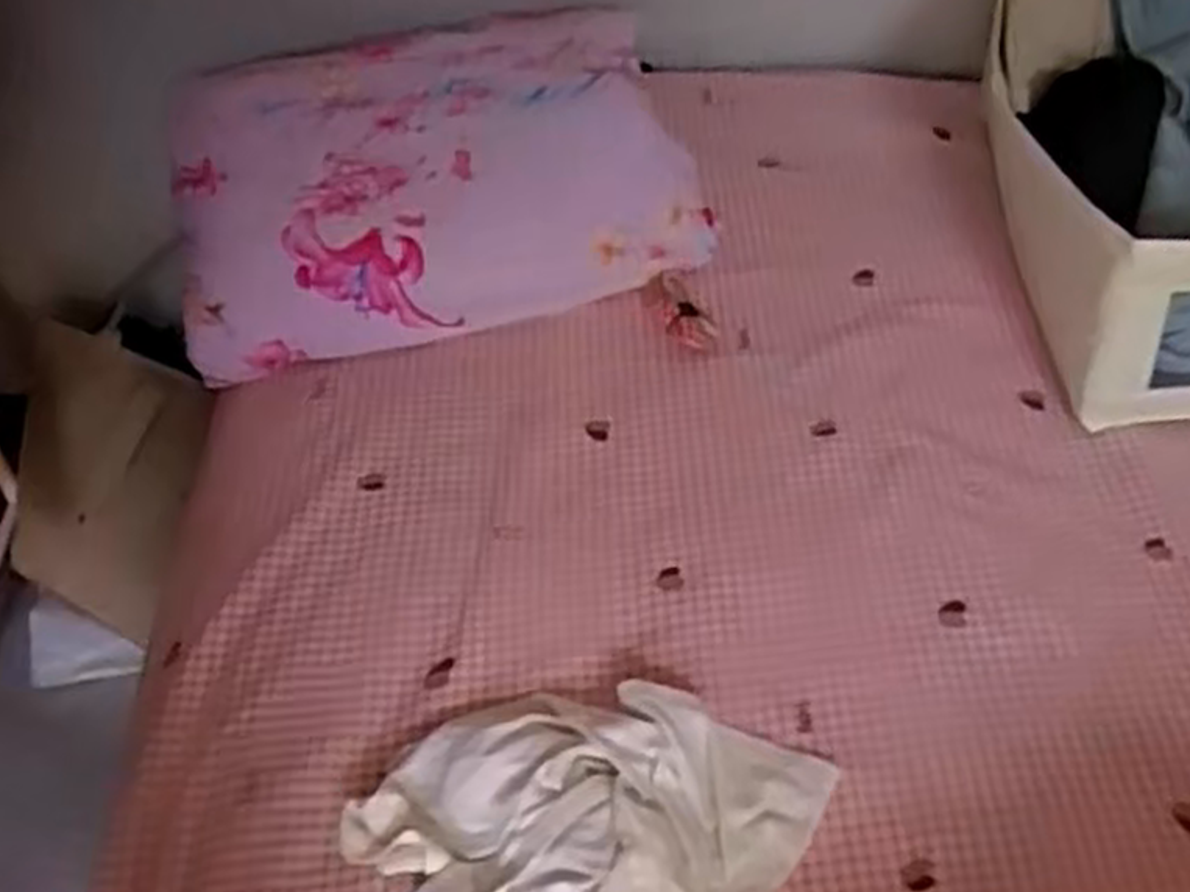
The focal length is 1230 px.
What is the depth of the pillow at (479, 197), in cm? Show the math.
Opposite edges: (183, 289), (699, 176)
Physical size ≈ 41.7 cm
Apparent size = sqrt((699 - 183)^2 + (289 - 176)^2) = 528 px
Depth = focal length * physical size / apparent size = 1230 * 41.7 / 528 = 97.1 cm
